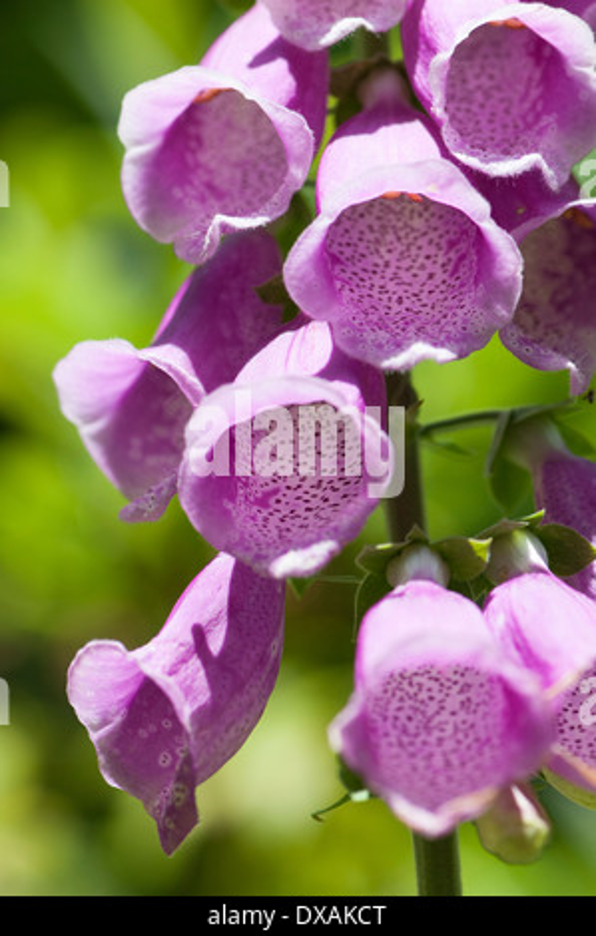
Looking at the flower bell located at 399,241, how wide is it? Tell me briefly.
About 0.029 m, judging by the image.
What's the actual width across the flower mouth opening located at 401,269? Tell me briefly.
I'd say 0.022 m.
Compute the depth of the flower mouth opening located at 401,269 in camera coordinates. Tell me briefly.
Roughly 0.288 m from the viewpoint.
